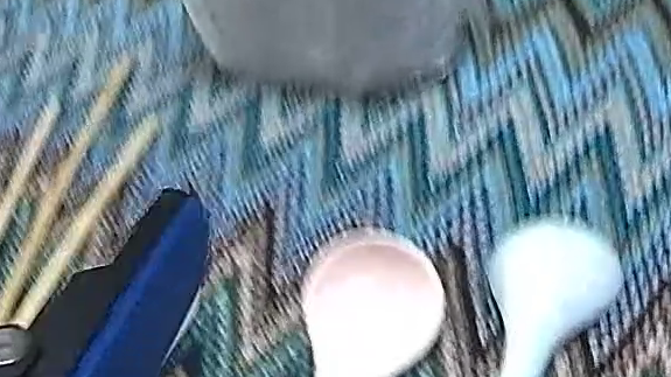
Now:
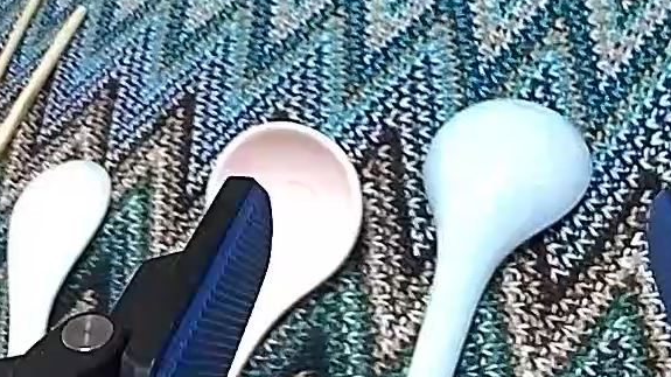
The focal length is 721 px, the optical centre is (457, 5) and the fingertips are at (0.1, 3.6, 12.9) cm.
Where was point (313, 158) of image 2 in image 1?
[396, 263]
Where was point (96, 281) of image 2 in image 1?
[186, 363]
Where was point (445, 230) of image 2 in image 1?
[508, 323]
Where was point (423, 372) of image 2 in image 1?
out of view
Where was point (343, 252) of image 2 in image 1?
[424, 342]
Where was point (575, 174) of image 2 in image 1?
[610, 279]
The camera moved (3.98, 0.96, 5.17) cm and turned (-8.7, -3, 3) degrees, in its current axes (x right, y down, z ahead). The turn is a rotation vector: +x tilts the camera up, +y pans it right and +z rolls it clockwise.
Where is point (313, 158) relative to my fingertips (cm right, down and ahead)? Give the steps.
Same point in image 1: (396, 263)
Lens distortion: small
With the camera's turn undone = (396, 263) rotated by (8.7, 3, -3) degrees = (446, 146)
Disparity in x = 446 - 313 = 133 px
Pixels from centre = 446 - 457 = -11 px
Depth = (focal length × move right - pixels from centre × move ahead) / disparity = (721 × 3.98 - (-11) × 5.17) / 133 = (2869.58 - (-56.87)) / 133 = 2926.45 / 133 = 22.0 cm
Right of the camera ≈ -4.6 cm
Down from the camera ≈ 4.8 cm
From the fingertips = (right, down, depth) - fingertips = (-4.6, 4.8, 22.0) - (0.1, 3.6, 12.9) = (-4.7, 1.2, 9.1) cm
Between the fingers? no
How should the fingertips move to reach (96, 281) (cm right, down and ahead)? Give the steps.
Same point in image 1: (186, 363)
Lens distortion: too large to triangulate
Depth by eye ≈ 21.2 cm
Right of the camera ≈ -12.4 cm
Down from the camera ≈ 9.5 cm
From the fingertips = (right, down, depth) - fingertips = (-12.4, 9.5, 21.2) - (0.1, 3.6, 12.9) = (-12.5, 5.9, 8.3) cm
Between the fingers? no
